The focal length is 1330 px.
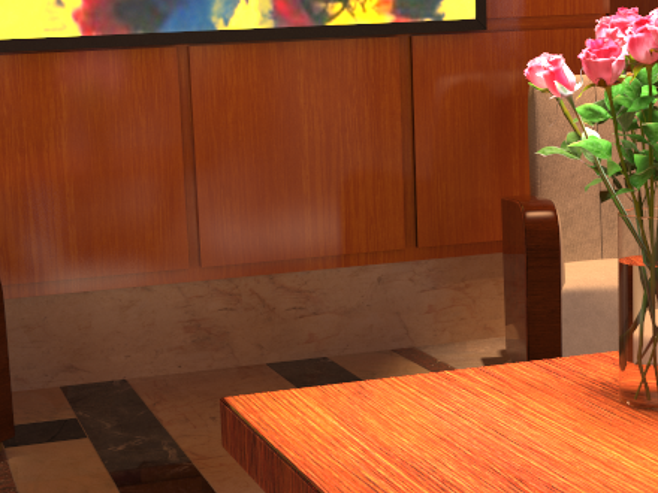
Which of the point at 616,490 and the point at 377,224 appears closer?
the point at 616,490

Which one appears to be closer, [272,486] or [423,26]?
[272,486]

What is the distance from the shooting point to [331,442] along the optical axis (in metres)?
1.86

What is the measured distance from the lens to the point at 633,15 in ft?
6.39

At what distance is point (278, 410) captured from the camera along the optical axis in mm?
2047

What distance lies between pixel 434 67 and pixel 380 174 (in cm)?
42

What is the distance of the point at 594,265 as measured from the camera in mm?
4181

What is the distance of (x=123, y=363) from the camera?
4.53 metres

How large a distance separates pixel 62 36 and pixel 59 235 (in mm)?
653

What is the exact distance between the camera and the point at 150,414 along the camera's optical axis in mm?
4067

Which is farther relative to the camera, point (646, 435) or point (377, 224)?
point (377, 224)

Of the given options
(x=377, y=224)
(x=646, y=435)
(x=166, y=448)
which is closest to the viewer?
(x=646, y=435)

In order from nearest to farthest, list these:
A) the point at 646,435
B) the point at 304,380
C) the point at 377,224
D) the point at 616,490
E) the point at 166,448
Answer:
1. the point at 616,490
2. the point at 646,435
3. the point at 166,448
4. the point at 304,380
5. the point at 377,224

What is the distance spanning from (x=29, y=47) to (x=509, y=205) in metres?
1.62

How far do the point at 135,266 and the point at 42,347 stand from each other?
415mm

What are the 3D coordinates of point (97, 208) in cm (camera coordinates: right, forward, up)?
(-77, 440, 13)

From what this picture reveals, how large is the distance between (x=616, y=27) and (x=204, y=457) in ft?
6.66

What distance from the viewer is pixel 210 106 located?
448 centimetres

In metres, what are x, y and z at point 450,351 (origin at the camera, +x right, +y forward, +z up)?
(0.43, 4.77, -0.38)

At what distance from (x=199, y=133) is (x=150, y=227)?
0.36 metres

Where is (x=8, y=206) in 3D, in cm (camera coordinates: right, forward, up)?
(-105, 430, 13)

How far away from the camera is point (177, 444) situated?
3738 millimetres

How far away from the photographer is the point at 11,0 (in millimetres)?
4162
